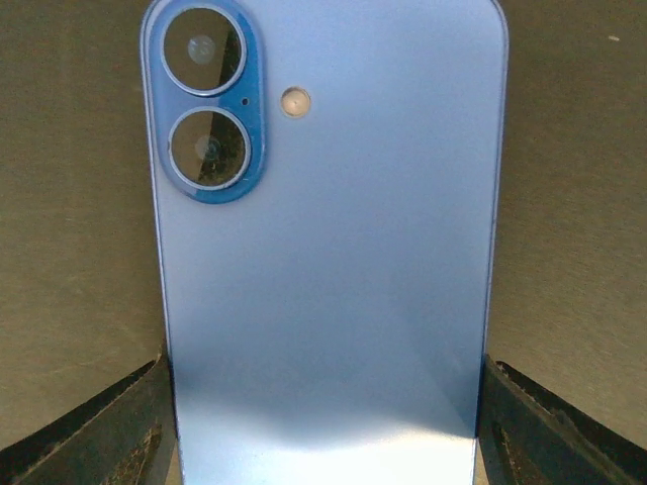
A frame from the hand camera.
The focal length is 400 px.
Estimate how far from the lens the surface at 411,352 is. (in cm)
Somewhere near 8cm.
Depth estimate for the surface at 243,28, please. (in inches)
The surface at 243,28 sits about 3in away.
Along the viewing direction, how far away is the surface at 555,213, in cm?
That's 9cm.
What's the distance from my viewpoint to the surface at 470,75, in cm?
The depth is 7cm.
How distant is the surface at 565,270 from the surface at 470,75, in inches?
Roughly 2in.
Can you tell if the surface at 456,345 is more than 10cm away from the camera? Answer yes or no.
No
